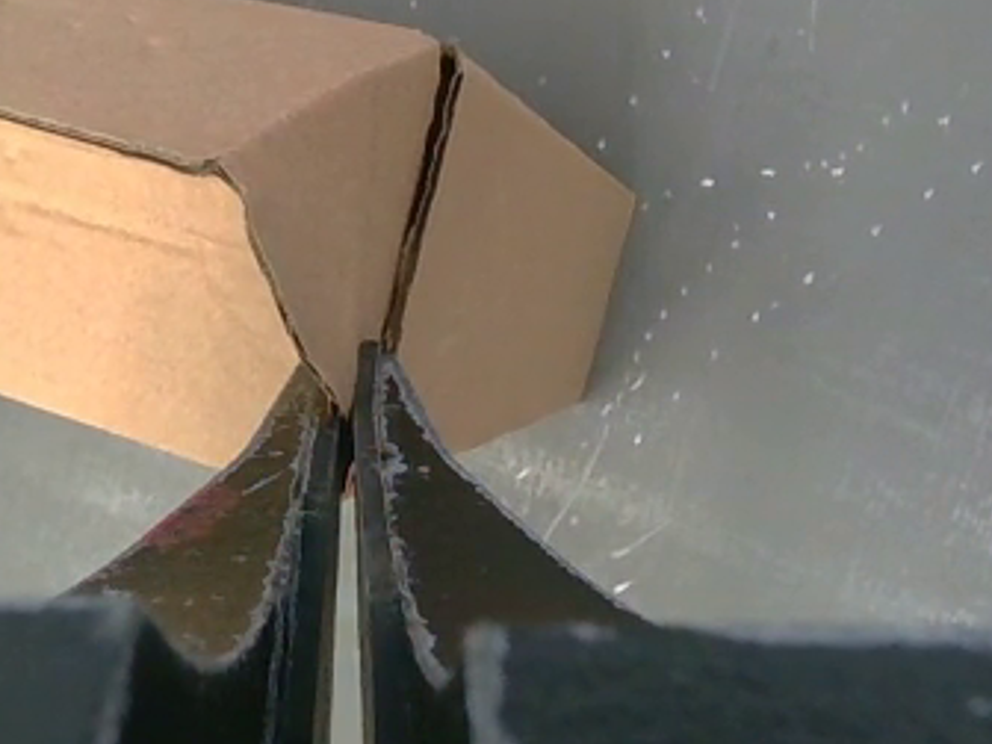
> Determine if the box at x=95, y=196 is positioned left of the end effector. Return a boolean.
true
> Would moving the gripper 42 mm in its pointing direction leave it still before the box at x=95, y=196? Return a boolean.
false
